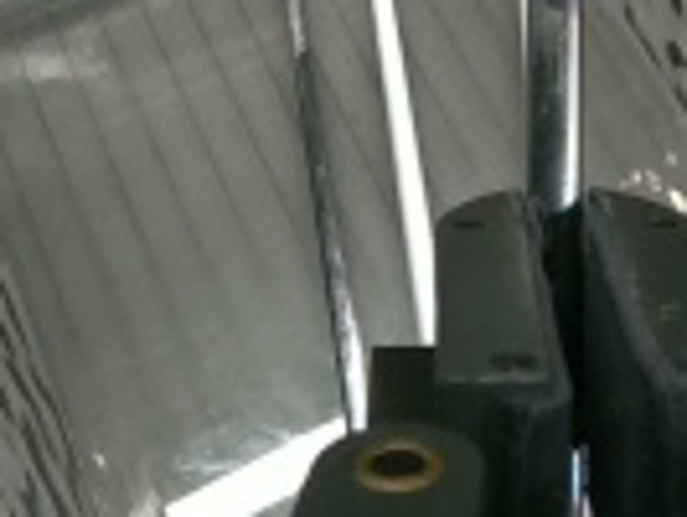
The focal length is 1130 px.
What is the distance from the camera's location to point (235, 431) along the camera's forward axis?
0.231 m

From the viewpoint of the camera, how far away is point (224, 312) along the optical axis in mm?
240

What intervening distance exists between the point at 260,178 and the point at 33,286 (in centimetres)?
5.3

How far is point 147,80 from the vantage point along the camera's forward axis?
261 millimetres

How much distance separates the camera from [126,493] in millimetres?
229

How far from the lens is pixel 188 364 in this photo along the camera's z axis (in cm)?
23.7

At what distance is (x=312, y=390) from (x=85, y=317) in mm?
51

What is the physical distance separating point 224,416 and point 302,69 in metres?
0.080

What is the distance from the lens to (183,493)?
22.8 cm

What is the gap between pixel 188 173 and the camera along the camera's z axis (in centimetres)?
25.2

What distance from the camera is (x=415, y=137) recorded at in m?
0.250

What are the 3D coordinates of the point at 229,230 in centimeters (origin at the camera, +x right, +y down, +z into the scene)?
(-2.4, -0.6, 24.6)

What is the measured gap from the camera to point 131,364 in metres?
0.238

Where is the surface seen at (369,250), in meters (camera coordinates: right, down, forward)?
(0.006, -0.002, 0.242)

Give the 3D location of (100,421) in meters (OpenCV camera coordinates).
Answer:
(-0.048, 0.033, 0.234)

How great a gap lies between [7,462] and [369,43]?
4.91 inches
